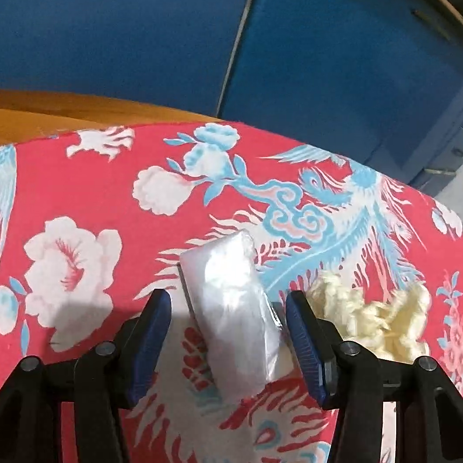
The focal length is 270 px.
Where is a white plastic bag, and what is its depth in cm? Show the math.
Location: (237, 322)
Endpoints: (199, 329), (270, 306)
Apparent size = sqrt((270 - 199)^2 + (329 - 306)^2) = 75 px
True size: about 3.3 cm
Depth = focal length * true size / apparent size = 270 * 3.3 / 75 = 11.9 cm
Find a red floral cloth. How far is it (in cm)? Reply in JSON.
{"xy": [28, 249], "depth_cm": 12.2}
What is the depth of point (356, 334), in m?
0.103
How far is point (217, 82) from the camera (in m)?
0.388
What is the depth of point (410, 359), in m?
0.091
